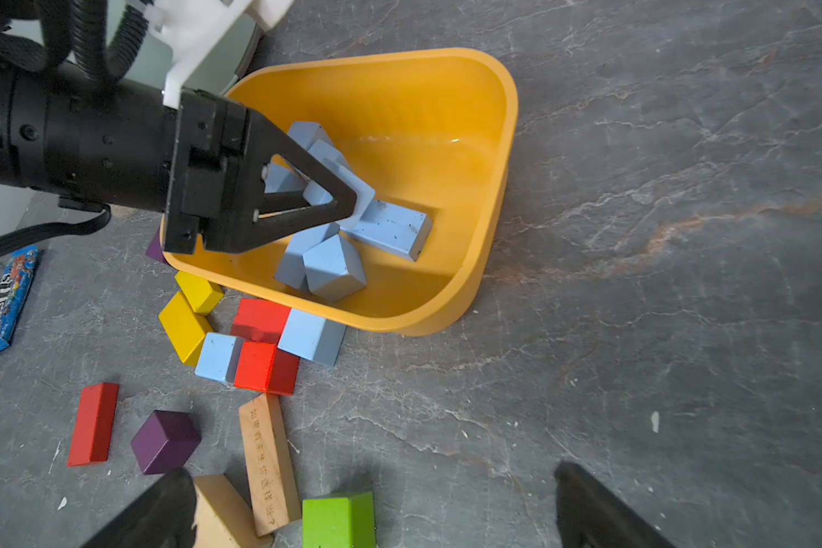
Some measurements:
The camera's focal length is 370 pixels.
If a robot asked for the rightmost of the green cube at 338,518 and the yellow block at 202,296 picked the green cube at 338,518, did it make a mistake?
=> no
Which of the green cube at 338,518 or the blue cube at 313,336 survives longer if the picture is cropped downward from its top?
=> the green cube
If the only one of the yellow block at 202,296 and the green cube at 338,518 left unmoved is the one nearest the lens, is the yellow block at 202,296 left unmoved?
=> no
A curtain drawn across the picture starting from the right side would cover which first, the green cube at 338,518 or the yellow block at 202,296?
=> the green cube
